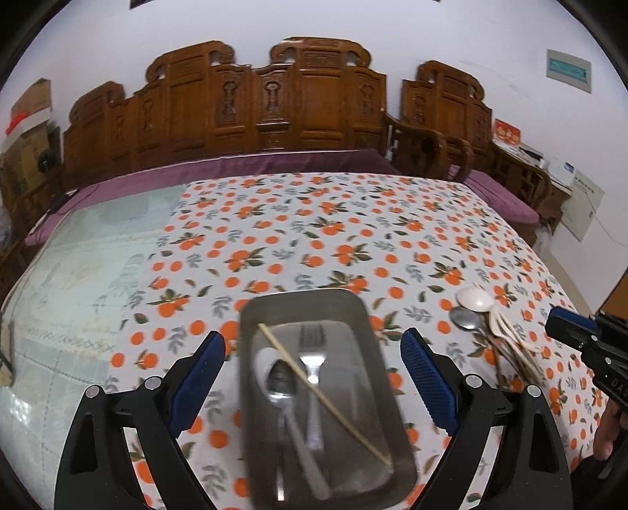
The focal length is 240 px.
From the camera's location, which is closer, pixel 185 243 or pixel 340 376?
pixel 340 376

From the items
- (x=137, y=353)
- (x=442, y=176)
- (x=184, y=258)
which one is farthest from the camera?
(x=442, y=176)

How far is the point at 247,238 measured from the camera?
0.388 metres

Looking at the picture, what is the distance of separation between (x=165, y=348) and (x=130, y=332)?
6.5cm

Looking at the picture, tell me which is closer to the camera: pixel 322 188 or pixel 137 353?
pixel 137 353

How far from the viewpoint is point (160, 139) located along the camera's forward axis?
980 millimetres

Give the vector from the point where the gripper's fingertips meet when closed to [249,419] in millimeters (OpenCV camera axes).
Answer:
(-54, 95, 40)

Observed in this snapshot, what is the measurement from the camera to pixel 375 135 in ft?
3.671

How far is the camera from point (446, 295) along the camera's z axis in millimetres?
313

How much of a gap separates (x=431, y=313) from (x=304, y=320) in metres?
0.167

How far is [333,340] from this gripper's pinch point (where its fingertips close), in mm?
135

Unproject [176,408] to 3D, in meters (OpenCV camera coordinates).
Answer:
(-0.046, 0.047, 0.061)

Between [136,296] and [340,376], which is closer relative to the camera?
[340,376]

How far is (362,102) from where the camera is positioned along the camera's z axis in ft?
3.378

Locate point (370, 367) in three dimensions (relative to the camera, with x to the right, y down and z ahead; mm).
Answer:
(57, 100, 221)

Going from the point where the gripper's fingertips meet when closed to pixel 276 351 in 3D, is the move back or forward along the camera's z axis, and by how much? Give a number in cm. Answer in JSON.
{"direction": "forward", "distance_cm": 8.7}

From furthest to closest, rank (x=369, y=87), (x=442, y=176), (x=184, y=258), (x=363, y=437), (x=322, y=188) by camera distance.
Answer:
(x=369, y=87) > (x=442, y=176) > (x=322, y=188) > (x=184, y=258) > (x=363, y=437)

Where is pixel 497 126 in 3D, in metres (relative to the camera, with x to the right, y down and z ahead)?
(1.259, -0.966, 1.075)

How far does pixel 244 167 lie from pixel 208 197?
518mm

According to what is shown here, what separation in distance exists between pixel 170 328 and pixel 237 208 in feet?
0.937

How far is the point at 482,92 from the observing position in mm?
954

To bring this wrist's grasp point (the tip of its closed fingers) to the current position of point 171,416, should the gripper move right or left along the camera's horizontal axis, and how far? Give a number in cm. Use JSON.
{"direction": "left", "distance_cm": 4.6}

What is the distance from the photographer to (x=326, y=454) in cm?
16.5

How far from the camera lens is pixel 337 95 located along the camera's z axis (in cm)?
100.3

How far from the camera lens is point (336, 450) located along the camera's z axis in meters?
0.169

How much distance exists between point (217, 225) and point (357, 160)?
836mm

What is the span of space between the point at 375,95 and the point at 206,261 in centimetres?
122.1
